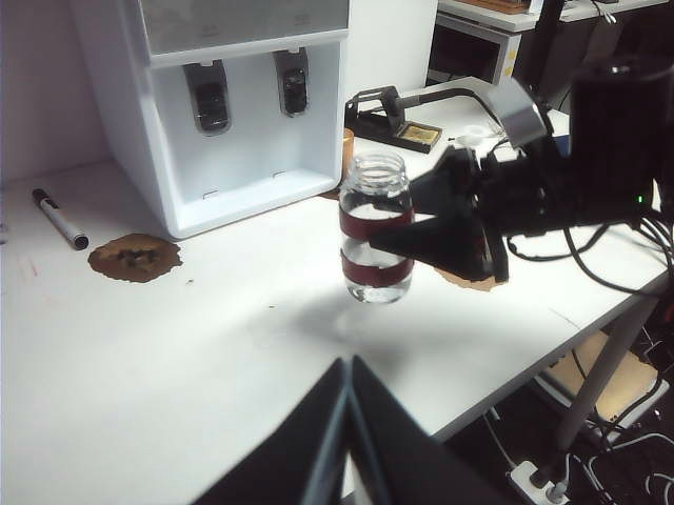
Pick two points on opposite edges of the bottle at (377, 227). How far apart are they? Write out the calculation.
Physical size ≈ 12.8 cm
Opposite edges: (374, 152), (380, 302)
Size in the image = √((380 - 374)² + (302 - 152)²) = 150 px
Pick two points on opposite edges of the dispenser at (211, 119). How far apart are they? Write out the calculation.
Physical size ≈ 33.5 cm
Opposite edges: (102, 119), (342, 119)
Size in the image = 342 - 102 = 240 px
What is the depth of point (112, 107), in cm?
61.0
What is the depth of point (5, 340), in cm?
46.6
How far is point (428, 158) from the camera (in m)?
0.787
